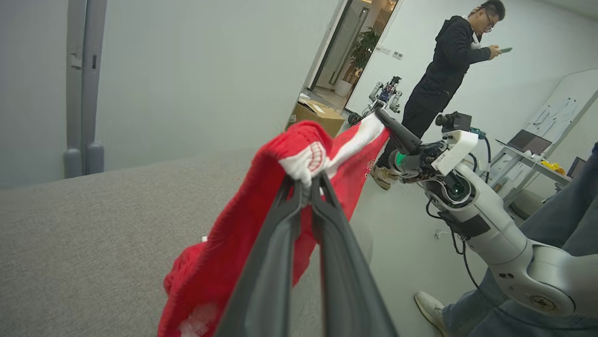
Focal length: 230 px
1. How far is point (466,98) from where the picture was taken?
120.5 inches.
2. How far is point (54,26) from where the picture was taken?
17.2 inches.
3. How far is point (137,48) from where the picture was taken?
23.2 inches.
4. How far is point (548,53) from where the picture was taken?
106.4 inches.
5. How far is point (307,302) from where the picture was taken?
15.1 inches.
